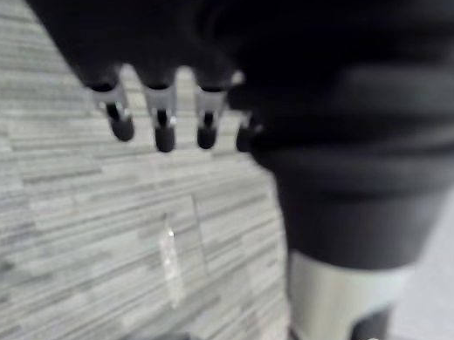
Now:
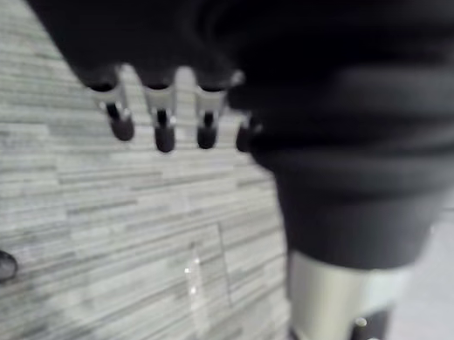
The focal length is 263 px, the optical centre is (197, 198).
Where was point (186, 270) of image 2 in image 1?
[159, 241]
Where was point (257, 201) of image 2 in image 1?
[234, 173]
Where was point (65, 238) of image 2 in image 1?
[23, 208]
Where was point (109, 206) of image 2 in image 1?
[71, 175]
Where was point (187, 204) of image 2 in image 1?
[157, 174]
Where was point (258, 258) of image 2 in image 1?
[235, 229]
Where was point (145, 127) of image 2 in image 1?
hidden
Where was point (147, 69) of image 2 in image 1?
on the gripper
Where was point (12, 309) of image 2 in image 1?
out of view
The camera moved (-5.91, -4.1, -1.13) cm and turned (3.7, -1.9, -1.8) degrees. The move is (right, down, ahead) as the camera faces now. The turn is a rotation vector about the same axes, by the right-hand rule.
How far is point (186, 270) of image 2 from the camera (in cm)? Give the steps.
In image 1: (159, 241)
Lens distortion: small
Without the rotation = (159, 241) rotated by (-3.7, 1.9, 1.8) degrees = (166, 257)
Shift in x = 166 - 186 = -20 px
Pixels from centre = 166 - 197 = -31 px
Depth = (focal length * move right - pixels from centre * move ahead) / shift = (263 * (-5.91) - (-31) * (-1.13)) / (-20) = (-1554.33 - 35.03) / (-20) = -1589.36 / (-20) = 79.5 cm
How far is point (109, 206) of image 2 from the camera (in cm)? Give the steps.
In image 1: (71, 175)
Lens distortion: small
Without the rotation = (71, 175) rotated by (-3.7, 1.9, 1.8) degrees = (83, 189)
Shift in x = 83 - 109 = -26 px
Pixels from centre = 83 - 197 = -114 px
Depth = (focal length * move right - pixels from centre * move ahead) / shift = (263 * (-5.91) - (-114) * (-1.13)) / (-26) = (-1554.33 - 128.82) / (-26) = -1683.15 / (-26) = 64.7 cm
